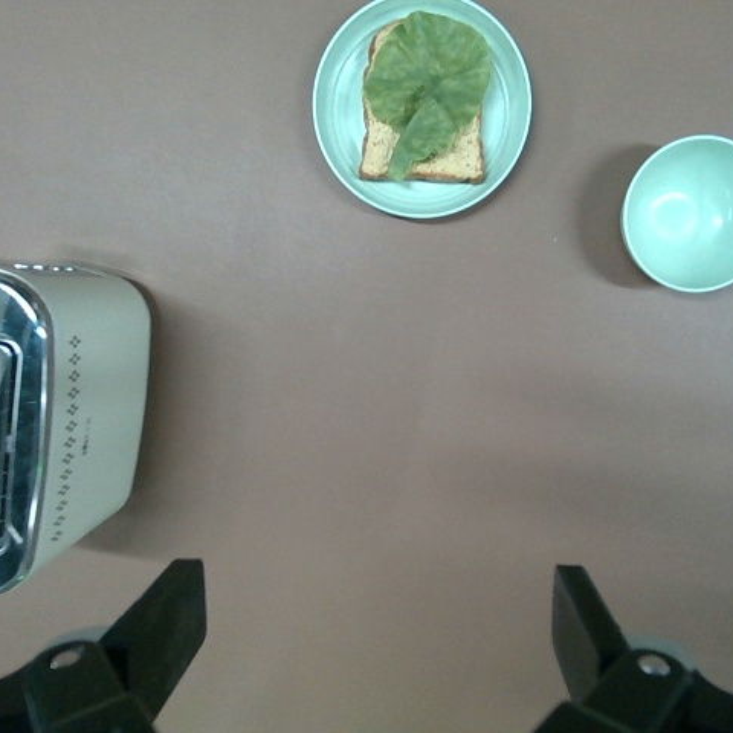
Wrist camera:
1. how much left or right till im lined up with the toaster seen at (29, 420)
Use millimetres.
left: 270 mm
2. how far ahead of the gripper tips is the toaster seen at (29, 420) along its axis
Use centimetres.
26.1 cm
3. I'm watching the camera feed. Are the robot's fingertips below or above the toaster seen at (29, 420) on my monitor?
below
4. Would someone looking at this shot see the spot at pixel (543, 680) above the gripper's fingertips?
no
